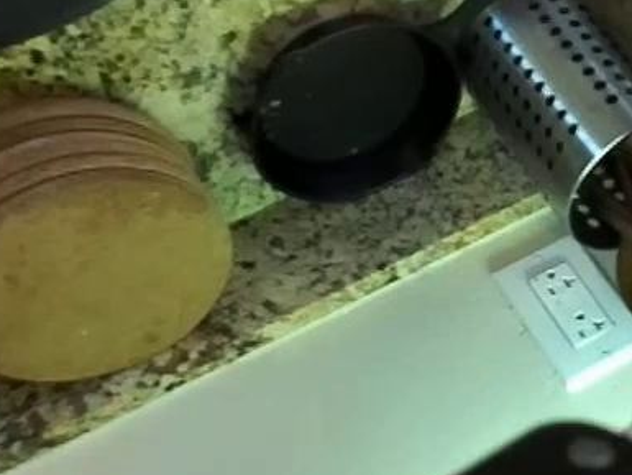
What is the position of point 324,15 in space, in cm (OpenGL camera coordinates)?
(0.8, 14.7, -82.3)

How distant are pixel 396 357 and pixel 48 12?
32.7 cm

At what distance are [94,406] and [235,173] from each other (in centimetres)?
18.7

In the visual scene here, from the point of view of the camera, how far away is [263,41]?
32.28 inches

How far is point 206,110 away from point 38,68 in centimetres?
11.4

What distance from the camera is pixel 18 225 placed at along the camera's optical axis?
29.13 inches

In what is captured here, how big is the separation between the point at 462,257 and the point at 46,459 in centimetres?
32.3

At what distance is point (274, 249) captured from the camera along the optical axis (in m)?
0.910

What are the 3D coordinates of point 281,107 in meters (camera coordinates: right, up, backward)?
(-0.021, 0.087, -0.835)

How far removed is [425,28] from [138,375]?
310mm

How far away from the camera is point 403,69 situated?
2.798 ft

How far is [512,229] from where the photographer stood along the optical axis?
36.35 inches

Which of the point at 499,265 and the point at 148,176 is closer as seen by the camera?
the point at 148,176

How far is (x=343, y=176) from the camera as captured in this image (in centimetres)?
87.8

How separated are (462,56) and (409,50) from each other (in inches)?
1.49

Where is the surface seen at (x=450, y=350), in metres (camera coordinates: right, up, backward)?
(0.097, -0.081, -0.864)

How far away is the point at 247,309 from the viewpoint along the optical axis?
88.5cm

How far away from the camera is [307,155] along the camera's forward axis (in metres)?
0.871

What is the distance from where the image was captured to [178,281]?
814 mm
